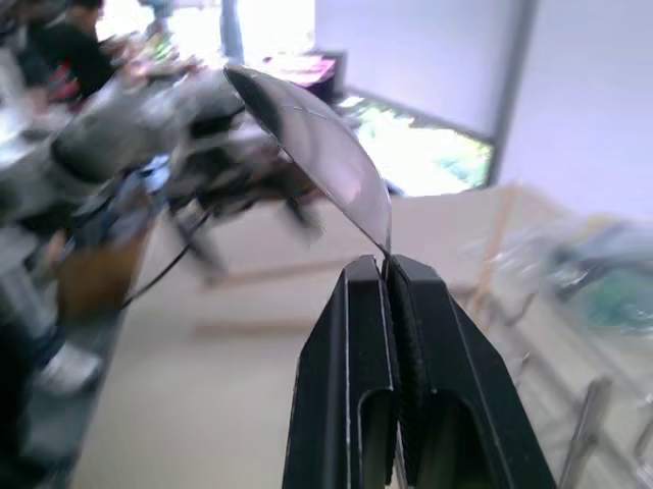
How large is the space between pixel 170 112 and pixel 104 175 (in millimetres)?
98

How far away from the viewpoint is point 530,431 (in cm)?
5.7

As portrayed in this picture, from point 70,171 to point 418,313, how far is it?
401 millimetres

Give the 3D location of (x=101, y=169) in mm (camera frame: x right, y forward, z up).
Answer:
(-204, 372, 69)

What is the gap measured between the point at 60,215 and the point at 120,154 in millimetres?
111

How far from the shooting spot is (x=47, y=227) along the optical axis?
0.417 meters

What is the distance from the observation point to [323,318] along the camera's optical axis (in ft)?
0.242

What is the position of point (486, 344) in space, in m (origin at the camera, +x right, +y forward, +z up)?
(0.027, 0.065, -0.016)

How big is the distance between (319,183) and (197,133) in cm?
28.4

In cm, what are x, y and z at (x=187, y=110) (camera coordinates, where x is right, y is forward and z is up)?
(-11.4, 34.1, 11.3)

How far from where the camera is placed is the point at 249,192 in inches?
13.48

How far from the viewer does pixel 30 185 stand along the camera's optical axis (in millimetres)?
376

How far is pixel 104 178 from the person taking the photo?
1.266ft

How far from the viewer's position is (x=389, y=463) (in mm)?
62

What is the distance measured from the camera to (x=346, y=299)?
75 mm

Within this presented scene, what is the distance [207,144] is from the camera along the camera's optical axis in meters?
0.340

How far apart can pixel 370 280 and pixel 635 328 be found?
1.676 ft

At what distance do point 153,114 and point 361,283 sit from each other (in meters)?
0.328
